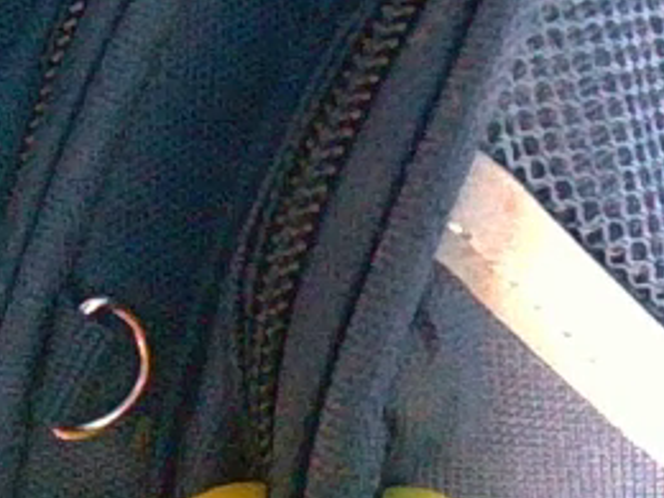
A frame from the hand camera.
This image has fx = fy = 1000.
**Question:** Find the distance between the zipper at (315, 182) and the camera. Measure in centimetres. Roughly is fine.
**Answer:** 8 centimetres

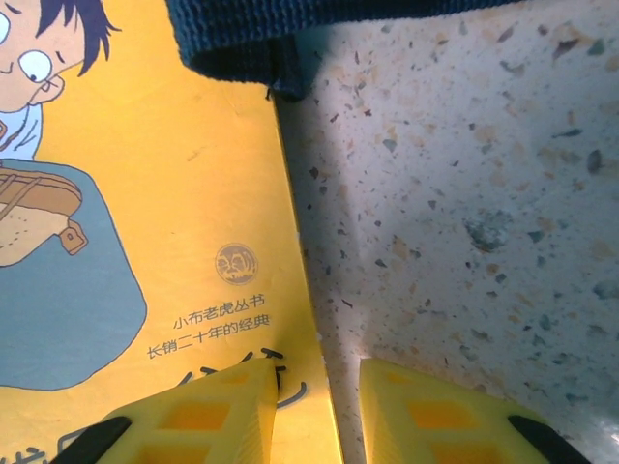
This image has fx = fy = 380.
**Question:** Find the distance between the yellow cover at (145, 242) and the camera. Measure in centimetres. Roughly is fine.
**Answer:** 10 centimetres

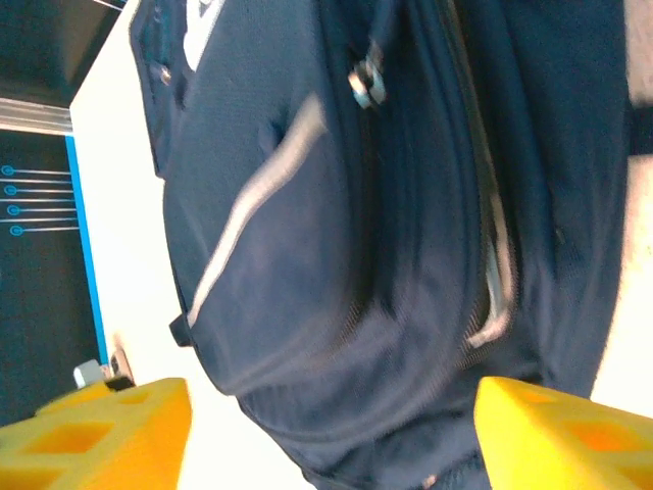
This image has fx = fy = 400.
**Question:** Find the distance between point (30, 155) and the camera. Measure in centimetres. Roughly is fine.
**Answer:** 72 centimetres

